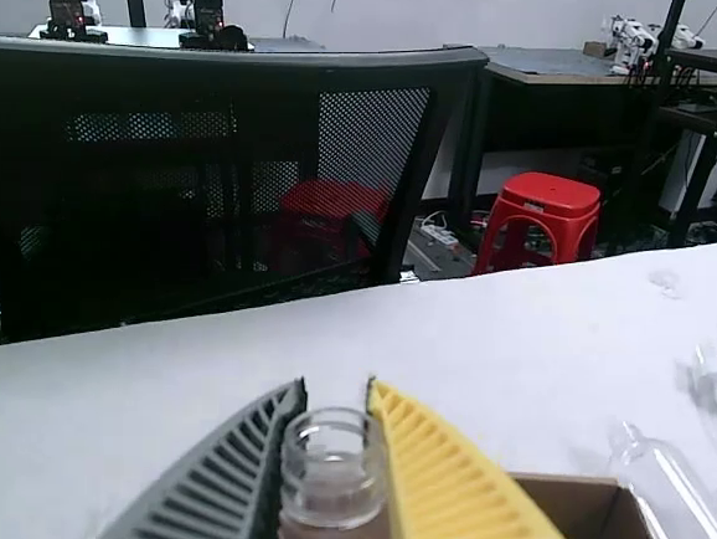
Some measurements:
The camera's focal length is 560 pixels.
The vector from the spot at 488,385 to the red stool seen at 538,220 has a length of 123.5 cm.
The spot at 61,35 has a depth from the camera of 92.6 cm.
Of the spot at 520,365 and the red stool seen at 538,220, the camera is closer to the spot at 520,365.
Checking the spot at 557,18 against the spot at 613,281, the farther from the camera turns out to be the spot at 557,18.
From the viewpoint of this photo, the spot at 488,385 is 38.6 cm away.
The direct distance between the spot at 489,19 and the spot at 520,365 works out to 191.3 cm.
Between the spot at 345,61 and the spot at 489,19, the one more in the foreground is the spot at 345,61.
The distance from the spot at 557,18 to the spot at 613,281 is 190.9 cm.
